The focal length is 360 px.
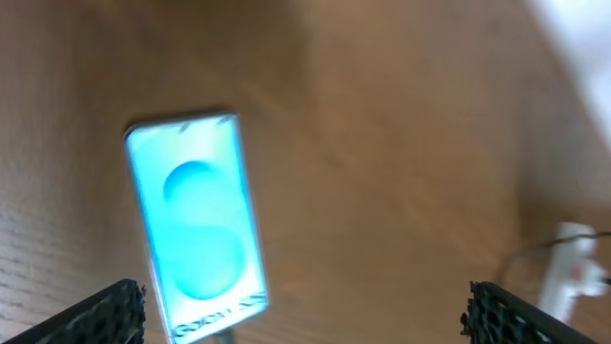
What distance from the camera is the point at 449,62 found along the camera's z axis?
38.3cm

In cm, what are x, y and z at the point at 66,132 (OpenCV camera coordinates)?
(-13.0, -2.2, 19.4)

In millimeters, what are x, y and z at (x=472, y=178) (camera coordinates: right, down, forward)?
(196, 8, 424)

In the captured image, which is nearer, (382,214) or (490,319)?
(490,319)

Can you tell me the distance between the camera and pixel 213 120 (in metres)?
0.233

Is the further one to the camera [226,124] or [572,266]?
[572,266]

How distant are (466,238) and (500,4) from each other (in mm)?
283

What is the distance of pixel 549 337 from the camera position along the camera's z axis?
66 mm

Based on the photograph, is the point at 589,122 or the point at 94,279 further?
the point at 589,122

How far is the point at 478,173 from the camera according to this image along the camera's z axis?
0.431 m

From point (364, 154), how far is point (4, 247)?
0.257m

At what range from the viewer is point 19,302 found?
0.617 ft

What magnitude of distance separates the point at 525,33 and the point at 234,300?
0.483 m

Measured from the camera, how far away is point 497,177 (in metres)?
0.457

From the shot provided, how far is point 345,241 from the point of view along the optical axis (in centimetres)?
31.8

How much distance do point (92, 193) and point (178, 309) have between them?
91 millimetres

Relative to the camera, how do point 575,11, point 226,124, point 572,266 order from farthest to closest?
point 572,266 > point 575,11 > point 226,124

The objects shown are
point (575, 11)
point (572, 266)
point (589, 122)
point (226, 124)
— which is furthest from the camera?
point (589, 122)

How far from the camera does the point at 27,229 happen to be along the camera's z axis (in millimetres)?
188

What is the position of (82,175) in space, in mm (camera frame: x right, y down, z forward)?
(-126, 2, 200)

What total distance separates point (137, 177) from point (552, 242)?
2.042 ft

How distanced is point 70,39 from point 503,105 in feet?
1.498

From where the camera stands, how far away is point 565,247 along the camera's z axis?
1.854 feet
